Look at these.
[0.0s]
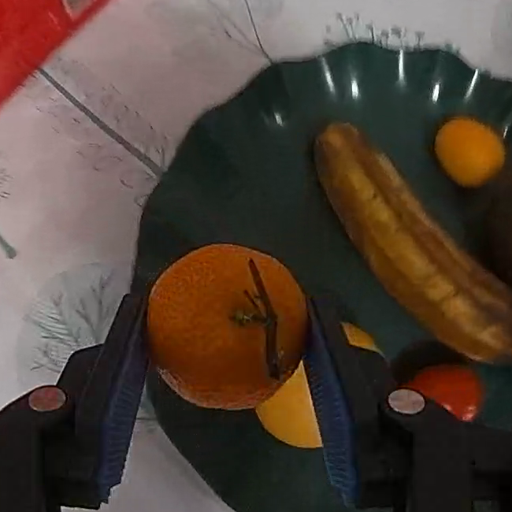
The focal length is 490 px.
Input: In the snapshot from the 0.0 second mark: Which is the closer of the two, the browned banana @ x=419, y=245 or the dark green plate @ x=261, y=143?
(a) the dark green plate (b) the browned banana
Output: b
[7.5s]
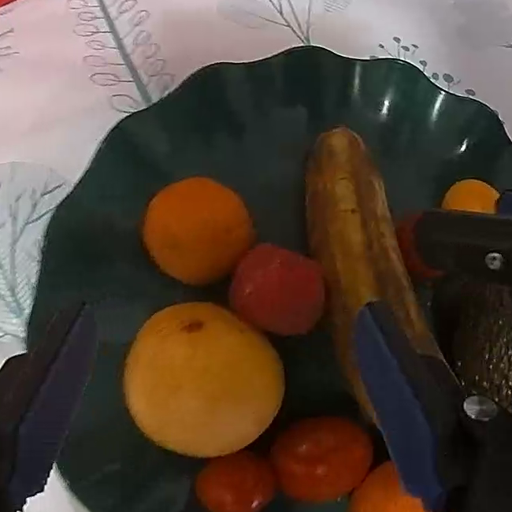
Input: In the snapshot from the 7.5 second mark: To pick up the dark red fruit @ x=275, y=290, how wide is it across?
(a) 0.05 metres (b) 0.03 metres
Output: b
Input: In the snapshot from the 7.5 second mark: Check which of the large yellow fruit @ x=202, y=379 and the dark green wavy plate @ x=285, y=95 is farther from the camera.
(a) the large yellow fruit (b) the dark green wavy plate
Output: b
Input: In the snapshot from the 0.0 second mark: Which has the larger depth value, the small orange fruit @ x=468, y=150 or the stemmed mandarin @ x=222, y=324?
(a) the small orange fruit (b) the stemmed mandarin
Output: a
